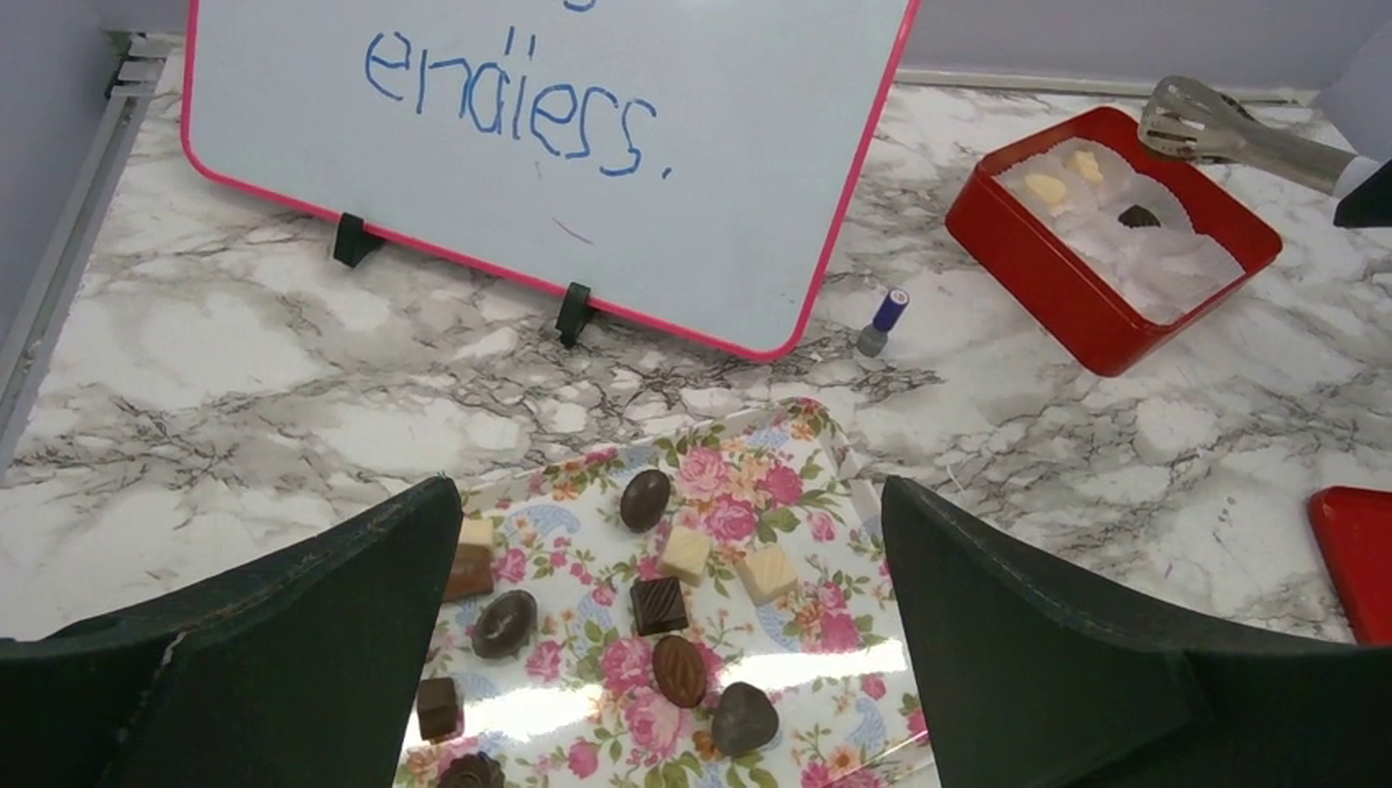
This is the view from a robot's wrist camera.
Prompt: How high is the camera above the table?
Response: around 38.5 cm

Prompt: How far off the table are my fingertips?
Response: around 24.8 cm

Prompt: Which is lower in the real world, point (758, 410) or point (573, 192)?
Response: point (758, 410)

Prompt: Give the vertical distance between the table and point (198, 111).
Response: around 5.0 cm

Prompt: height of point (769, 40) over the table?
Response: around 15.9 cm

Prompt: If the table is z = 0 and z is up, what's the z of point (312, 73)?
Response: around 8.5 cm

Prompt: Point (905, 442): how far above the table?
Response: around 0.0 cm

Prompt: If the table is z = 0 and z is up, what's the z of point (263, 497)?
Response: around 0.0 cm

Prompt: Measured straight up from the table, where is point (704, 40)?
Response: around 15.1 cm

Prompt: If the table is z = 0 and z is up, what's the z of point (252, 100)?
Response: around 6.4 cm

